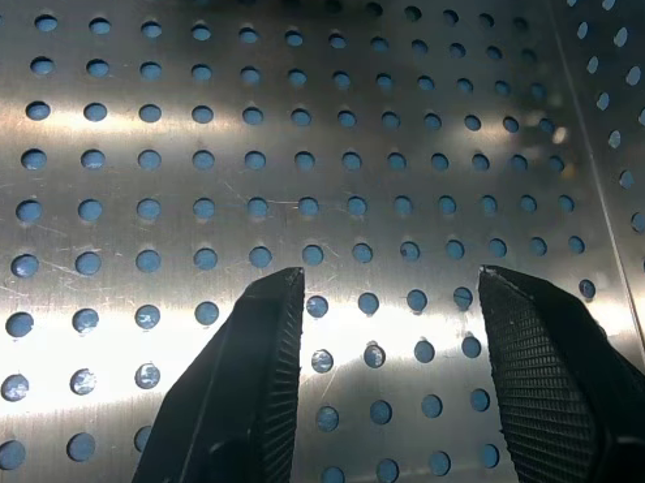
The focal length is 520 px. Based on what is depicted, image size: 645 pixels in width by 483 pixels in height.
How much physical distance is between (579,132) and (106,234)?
0.601 ft

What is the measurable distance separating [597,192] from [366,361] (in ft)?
0.377

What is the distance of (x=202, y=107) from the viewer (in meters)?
0.181

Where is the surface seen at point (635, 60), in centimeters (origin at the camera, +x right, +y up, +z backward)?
(11.5, 6.6, -18.1)

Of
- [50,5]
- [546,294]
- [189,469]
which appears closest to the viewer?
[189,469]

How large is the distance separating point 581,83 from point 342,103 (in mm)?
102

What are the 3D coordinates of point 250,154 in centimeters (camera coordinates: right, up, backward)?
(-2.5, 3.1, -18.1)

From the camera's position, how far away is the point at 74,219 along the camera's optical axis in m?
0.160

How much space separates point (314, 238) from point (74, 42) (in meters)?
0.110

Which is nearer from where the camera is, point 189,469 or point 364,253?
point 189,469

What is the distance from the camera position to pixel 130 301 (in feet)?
0.512

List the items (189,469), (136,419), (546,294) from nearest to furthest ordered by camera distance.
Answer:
(189,469)
(546,294)
(136,419)

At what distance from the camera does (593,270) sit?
0.186m

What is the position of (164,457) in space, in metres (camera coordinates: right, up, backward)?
(-0.019, -0.026, -0.061)

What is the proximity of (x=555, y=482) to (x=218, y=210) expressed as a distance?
0.422ft

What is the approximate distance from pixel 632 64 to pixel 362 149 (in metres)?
0.104

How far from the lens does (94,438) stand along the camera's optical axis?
5.69 inches

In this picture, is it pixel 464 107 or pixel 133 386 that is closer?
pixel 133 386

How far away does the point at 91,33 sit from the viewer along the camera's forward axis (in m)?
0.181

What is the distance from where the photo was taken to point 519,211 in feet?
0.625

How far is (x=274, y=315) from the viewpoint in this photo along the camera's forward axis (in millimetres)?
79

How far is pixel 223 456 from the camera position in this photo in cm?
6.0
